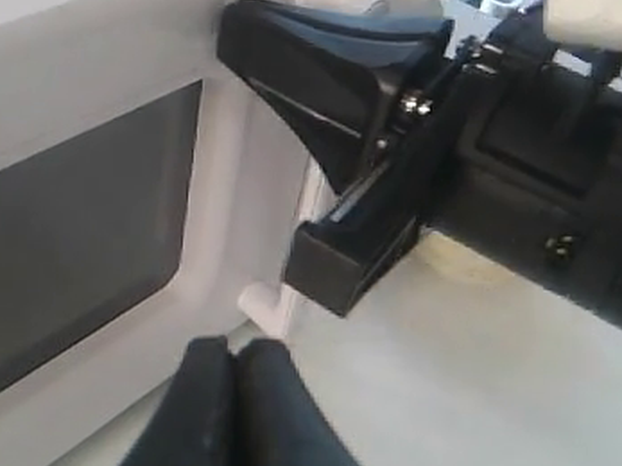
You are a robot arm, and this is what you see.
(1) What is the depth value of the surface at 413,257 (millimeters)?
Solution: I'd estimate 570 millimeters.
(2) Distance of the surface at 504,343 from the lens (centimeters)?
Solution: The surface at 504,343 sits about 53.1 centimeters away.
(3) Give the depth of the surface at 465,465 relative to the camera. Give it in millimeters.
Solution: That's 468 millimeters.
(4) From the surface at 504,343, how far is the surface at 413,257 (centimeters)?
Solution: About 7.7 centimeters apart.
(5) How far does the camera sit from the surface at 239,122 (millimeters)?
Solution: I'd estimate 350 millimeters.
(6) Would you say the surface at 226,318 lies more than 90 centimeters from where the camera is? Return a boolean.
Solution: False
